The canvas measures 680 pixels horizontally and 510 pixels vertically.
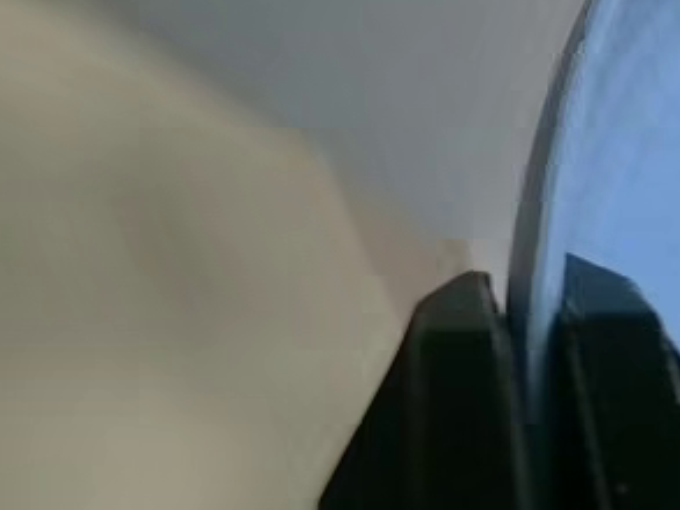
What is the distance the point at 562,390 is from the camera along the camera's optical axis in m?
0.072

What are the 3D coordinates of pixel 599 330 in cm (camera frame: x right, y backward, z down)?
(2.1, -7.3, 0.6)

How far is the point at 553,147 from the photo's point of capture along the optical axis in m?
0.086

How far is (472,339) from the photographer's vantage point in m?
0.073

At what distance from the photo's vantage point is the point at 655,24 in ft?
0.409

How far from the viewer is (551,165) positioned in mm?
85

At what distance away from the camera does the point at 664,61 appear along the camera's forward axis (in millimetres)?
126

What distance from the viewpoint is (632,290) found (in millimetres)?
78

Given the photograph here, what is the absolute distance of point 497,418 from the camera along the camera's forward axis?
0.219 ft

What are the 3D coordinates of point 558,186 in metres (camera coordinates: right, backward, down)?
(0.020, -0.084, -0.006)

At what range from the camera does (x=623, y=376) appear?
69 mm
